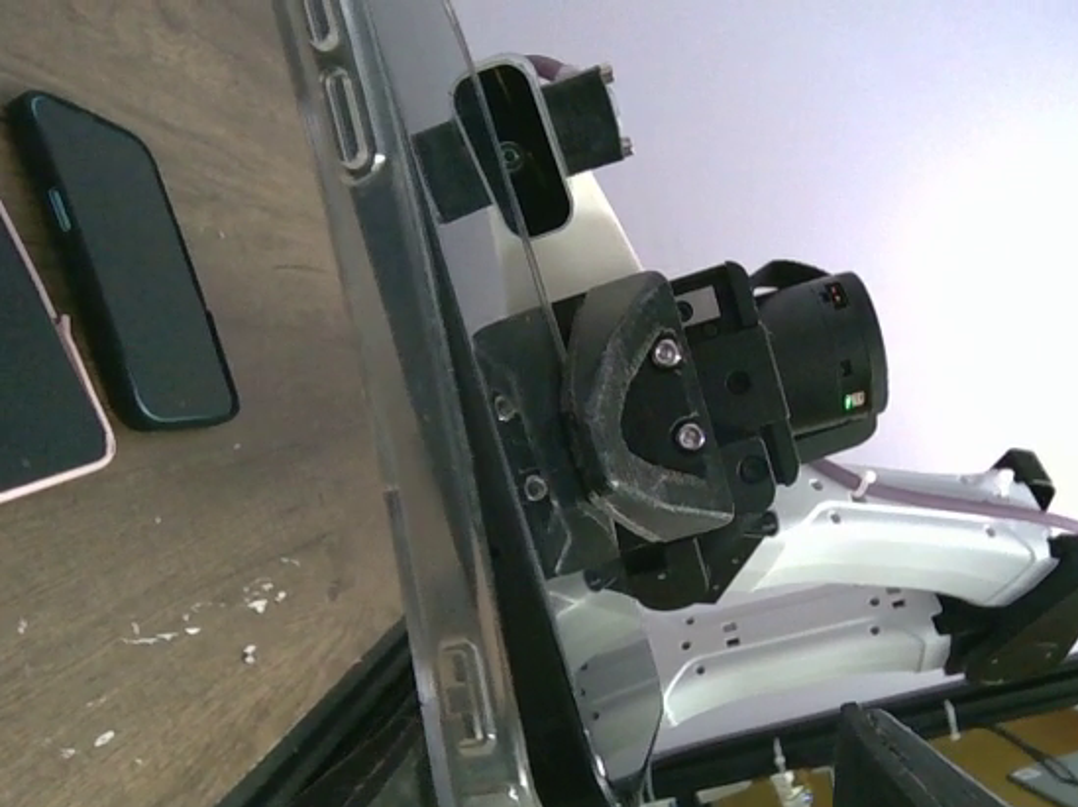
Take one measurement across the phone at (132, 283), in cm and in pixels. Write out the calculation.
Physical size ≈ 15.2 cm
Opposite edges: (68, 103), (184, 427)
Apparent size = √((184 - 68)² + (427 - 103)²) = 344 px
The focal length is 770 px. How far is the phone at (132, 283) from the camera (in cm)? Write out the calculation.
Distance = focal length × physical size / apparent size = 770 × 15.2 / 344 = 34.0 cm
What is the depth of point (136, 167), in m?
0.375
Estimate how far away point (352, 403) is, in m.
0.556
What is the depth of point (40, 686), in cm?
26.6
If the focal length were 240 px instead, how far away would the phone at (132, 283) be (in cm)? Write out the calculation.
Distance = focal length × physical size / apparent size = 240 × 15.2 / 344 = 10.6 cm
